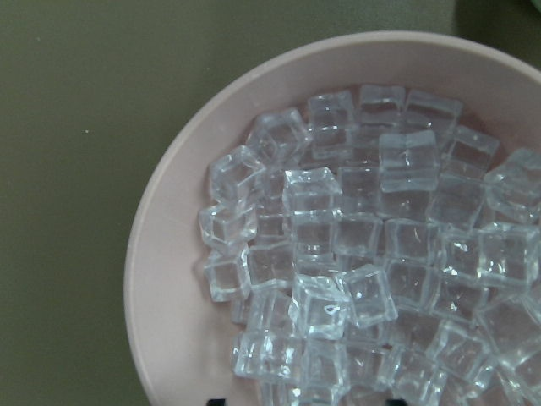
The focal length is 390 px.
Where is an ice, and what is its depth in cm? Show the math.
Location: (408, 156)
Edges: (408, 134), (410, 189)
Span in pixels = sqrt((410 - 408)**2 + (189 - 134)**2) = 55 px
Real span ~ 2.6 cm
Depth = focal length * real span / span in pixels = 390 * 2.6 / 55 = 18.4 cm
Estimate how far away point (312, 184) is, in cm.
19.2
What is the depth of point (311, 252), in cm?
19.7
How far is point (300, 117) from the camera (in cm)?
18.5
